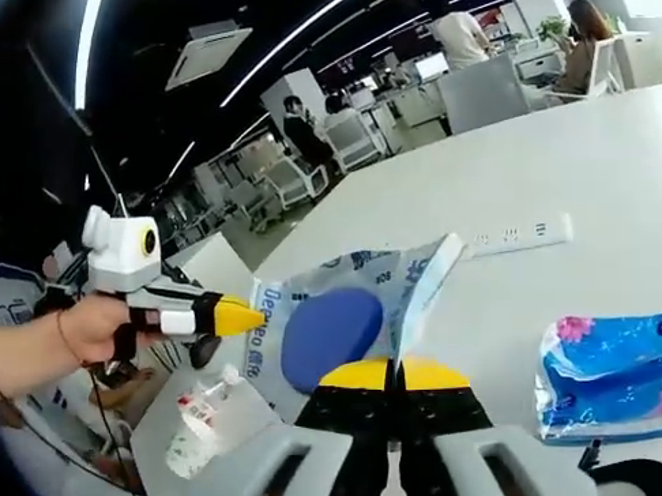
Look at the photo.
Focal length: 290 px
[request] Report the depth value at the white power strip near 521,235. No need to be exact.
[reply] About 31 cm
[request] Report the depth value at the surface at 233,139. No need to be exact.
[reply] About 565 cm
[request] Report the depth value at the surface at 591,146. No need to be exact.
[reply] About 33 cm
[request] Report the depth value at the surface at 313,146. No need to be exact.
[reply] About 327 cm
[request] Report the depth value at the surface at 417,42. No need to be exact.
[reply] About 245 cm
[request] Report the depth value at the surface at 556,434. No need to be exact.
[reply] About 12 cm
